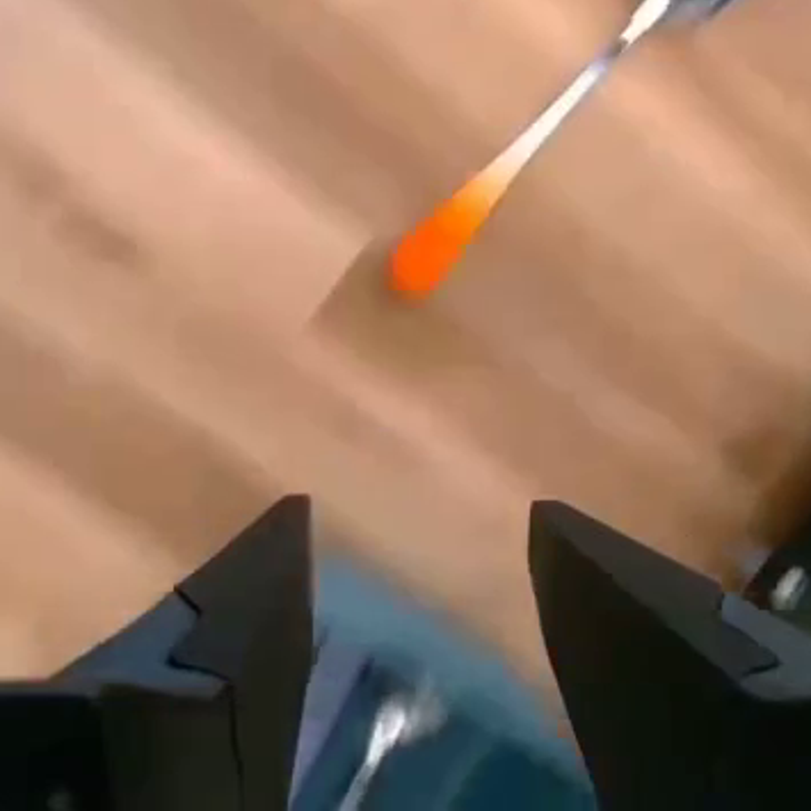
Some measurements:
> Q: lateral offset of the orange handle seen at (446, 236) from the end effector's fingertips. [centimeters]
1.5 cm right, approximately.
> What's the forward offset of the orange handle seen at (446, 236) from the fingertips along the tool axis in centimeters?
It's 15.9 cm.
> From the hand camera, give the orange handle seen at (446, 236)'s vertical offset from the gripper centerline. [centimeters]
Around 2.0 cm up, I think.
